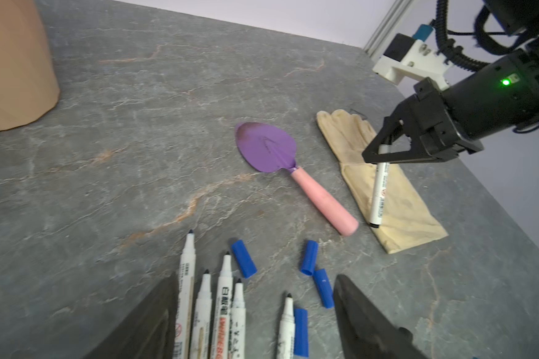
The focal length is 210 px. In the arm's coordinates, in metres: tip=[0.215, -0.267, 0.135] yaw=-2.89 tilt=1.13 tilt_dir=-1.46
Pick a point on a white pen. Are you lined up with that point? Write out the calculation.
White pen: pixel (200, 335)
Spot straight below the gripper: (210, 314)
Offset right in the image ≈ -0.006 m
Offset up in the image ≈ -0.013 m
Image right, in the arm's axes = (cos(yaw), sin(yaw)) = (cos(-2.89), sin(-2.89)) = (-0.969, -0.249)
Image up, in the arm's axes = (-sin(yaw), cos(yaw)) = (0.249, -0.969)
Move = offset right * image right + offset up * image up = -0.006 * (-0.969, -0.249) + (-0.013) * (0.249, -0.969) = (0.003, 0.014) m
Goal = tip + move = (0.215, -0.267) + (0.003, 0.014) = (0.218, -0.253) m
Length of the move = sqrt(0.003^2 + 0.014^2) = 0.014 m
Lined up (within 0.02 m)? 0.014 < 0.02, so yes
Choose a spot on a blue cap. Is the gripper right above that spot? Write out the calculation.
Blue cap: pixel (241, 254)
Spot straight below the gripper: (210, 314)
Offset right in the image ≈ 0.027 m
Offset up in the image ≈ 0.050 m
Image right, in the arm's axes = (cos(yaw), sin(yaw)) = (cos(-2.89), sin(-2.89)) = (-0.969, -0.249)
Image up, in the arm's axes = (-sin(yaw), cos(yaw)) = (0.249, -0.969)
Move = offset right * image right + offset up * image up = 0.027 * (-0.969, -0.249) + 0.050 * (0.249, -0.969) = (-0.014, -0.055) m
Goal = tip + move = (0.215, -0.267) + (-0.014, -0.055) = (0.201, -0.322) m
Length of the move = sqrt((-0.014)^2 + (-0.055)^2) = 0.057 m
Lined up (within 0.02 m)? 0.057 >= 0.02, so no
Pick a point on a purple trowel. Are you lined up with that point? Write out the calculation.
Purple trowel: pixel (266, 146)
Spot straight below the gripper: (210, 314)
Offset right in the image ≈ 0.054 m
Offset up in the image ≈ 0.181 m
Image right, in the arm's axes = (cos(yaw), sin(yaw)) = (cos(-2.89), sin(-2.89)) = (-0.969, -0.249)
Image up, in the arm's axes = (-sin(yaw), cos(yaw)) = (0.249, -0.969)
Move = offset right * image right + offset up * image up = 0.054 * (-0.969, -0.249) + 0.181 * (0.249, -0.969) = (-0.007, -0.189) m
Goal = tip + move = (0.215, -0.267) + (-0.007, -0.189) = (0.208, -0.456) m
Length of the move = sqrt((-0.007)^2 + (-0.189)^2) = 0.189 m
Lined up (within 0.02 m)? 0.189 >= 0.02, so no
